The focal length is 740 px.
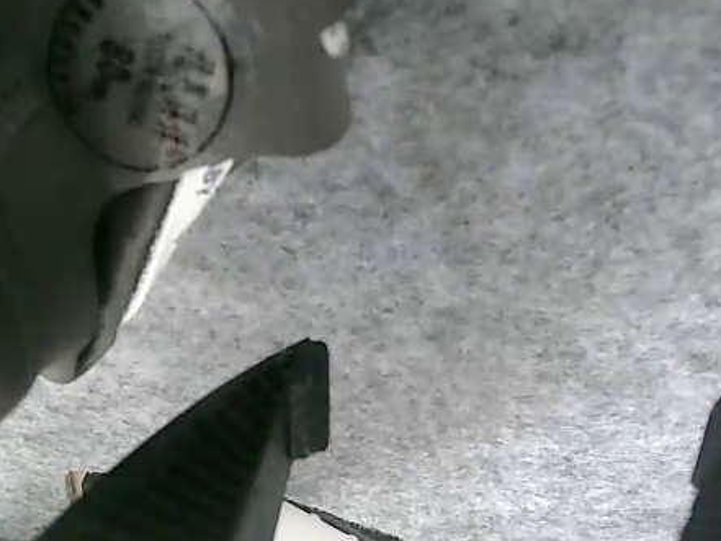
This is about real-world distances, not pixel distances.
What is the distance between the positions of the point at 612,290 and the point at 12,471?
20.5 centimetres

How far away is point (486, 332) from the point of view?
0.154 metres

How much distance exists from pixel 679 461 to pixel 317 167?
0.376 feet

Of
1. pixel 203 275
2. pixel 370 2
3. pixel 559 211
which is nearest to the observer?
pixel 370 2

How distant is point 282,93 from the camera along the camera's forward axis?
0.305 feet

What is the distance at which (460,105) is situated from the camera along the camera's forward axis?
116 mm

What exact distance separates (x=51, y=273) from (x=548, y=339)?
96 millimetres

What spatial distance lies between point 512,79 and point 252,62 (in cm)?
4.3

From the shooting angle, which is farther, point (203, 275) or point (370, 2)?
point (203, 275)

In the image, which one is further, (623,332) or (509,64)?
(623,332)

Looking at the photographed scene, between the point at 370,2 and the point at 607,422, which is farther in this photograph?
the point at 607,422

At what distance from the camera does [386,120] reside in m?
0.121

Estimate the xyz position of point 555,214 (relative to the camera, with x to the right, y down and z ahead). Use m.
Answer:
(0.034, -0.010, 0.129)

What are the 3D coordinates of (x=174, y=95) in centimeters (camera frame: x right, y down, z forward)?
(-2.3, -2.2, 9.2)

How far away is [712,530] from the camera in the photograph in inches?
3.50

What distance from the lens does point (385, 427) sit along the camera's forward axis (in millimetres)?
188

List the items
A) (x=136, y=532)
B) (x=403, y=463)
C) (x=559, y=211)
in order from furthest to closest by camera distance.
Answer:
1. (x=403, y=463)
2. (x=559, y=211)
3. (x=136, y=532)

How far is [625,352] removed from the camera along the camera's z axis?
0.151 metres

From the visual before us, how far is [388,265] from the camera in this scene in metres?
0.145

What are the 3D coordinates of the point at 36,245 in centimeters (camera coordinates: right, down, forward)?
(-4.7, -0.4, 10.8)

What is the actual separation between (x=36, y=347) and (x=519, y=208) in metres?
0.081

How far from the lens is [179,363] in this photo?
0.184 metres

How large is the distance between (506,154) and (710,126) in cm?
3.1
